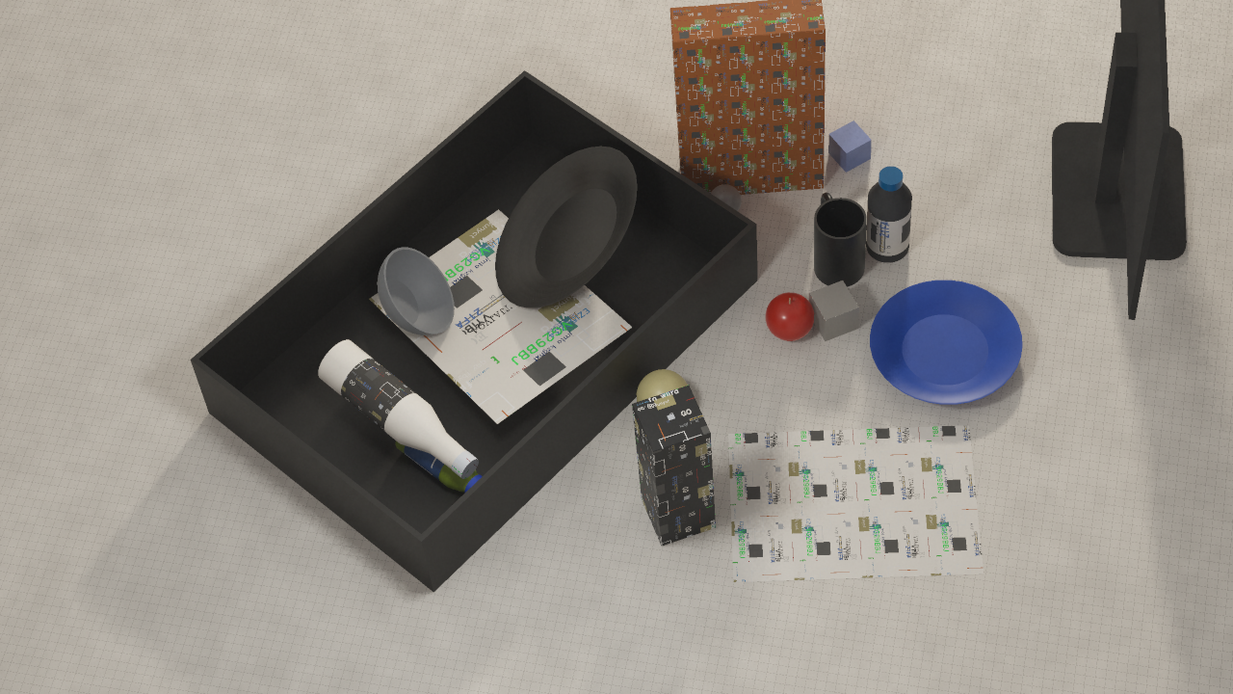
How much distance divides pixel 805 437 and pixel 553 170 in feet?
1.595

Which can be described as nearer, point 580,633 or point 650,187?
point 580,633

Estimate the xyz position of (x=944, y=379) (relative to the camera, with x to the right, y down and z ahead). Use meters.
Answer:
(0.409, 0.040, 3.160)

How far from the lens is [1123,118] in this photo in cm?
315.1

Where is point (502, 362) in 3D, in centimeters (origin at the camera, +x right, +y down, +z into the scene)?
(-14.2, 2.0, 314.3)

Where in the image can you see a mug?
(839, 240)

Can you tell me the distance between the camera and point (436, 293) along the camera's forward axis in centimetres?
322.8

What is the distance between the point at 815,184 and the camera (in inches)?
131.47

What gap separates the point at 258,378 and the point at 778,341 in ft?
2.176

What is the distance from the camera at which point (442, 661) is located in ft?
9.781

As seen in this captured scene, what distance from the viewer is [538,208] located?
327.5cm

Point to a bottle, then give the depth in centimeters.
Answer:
(888, 217), 319.4 centimeters

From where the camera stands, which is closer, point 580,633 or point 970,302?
point 580,633

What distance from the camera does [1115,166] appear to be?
3.229 m

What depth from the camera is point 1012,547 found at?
3.023 m

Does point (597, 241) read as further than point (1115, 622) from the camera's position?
Yes

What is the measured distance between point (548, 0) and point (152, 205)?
0.628 metres

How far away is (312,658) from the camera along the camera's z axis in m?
2.994

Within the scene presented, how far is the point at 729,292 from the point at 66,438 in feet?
2.813
